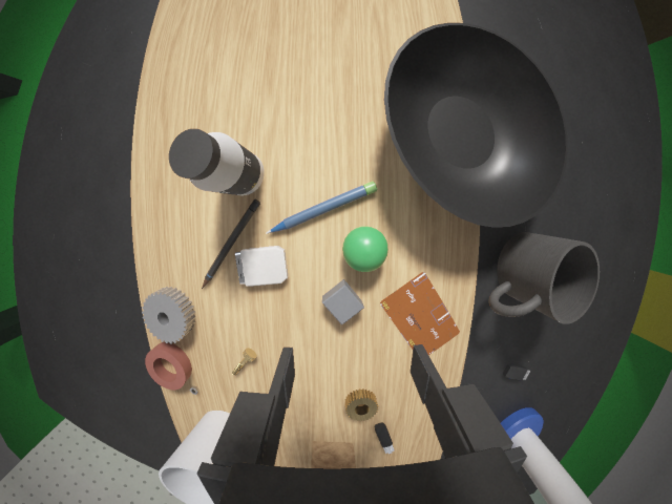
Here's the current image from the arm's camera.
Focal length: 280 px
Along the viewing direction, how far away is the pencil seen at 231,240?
It's about 25.4 centimetres away.
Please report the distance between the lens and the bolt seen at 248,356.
Maybe 26.4 centimetres.
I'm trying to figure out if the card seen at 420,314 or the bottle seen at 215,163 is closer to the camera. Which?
The bottle.
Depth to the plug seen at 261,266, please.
I'd estimate 25.4 centimetres.
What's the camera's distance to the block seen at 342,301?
24.9 centimetres.
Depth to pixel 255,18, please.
The depth is 22.5 centimetres.
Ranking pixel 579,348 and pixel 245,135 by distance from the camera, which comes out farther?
My answer is pixel 579,348.
